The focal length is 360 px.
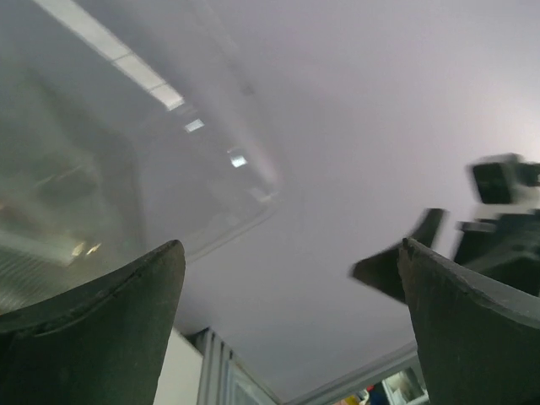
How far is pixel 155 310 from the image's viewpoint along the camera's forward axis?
0.394 feet

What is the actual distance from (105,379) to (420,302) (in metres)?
0.096

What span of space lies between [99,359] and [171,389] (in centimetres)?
51.1

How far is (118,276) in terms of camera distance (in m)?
0.106

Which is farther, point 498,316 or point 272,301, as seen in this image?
point 272,301

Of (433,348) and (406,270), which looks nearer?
(433,348)

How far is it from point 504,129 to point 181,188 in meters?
0.524

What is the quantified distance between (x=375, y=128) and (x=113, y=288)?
515 millimetres

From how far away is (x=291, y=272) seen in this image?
2.151 ft

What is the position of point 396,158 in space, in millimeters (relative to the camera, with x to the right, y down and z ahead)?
(205, -71, 571)

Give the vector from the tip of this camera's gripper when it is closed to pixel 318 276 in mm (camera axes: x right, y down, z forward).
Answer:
(81, 117, 513)

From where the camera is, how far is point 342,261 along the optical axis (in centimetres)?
65.1

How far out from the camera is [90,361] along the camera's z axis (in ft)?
0.273

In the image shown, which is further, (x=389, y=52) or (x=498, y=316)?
(x=389, y=52)

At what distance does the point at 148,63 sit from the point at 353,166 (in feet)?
1.093

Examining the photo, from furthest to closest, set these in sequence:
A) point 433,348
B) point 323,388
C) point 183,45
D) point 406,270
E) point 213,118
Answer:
point 323,388 → point 213,118 → point 183,45 → point 406,270 → point 433,348

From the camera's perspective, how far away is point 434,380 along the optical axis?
108 mm

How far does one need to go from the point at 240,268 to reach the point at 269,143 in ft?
0.764

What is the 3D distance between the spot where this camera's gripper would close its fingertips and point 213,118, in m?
0.417

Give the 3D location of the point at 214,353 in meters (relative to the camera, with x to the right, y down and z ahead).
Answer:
(-0.100, 0.277, 0.668)

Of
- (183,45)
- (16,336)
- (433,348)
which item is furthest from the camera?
(183,45)

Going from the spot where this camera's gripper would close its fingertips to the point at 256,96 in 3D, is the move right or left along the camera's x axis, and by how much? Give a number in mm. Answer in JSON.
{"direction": "left", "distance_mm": 27}

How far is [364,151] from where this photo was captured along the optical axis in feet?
1.852

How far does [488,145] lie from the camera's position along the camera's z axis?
57.0 cm

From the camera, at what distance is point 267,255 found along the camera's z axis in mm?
636

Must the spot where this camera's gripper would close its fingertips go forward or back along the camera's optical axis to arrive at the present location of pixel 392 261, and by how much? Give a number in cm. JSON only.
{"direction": "forward", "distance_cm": 16.4}

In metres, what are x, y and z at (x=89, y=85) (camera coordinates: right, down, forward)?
(-0.240, -0.156, 0.499)
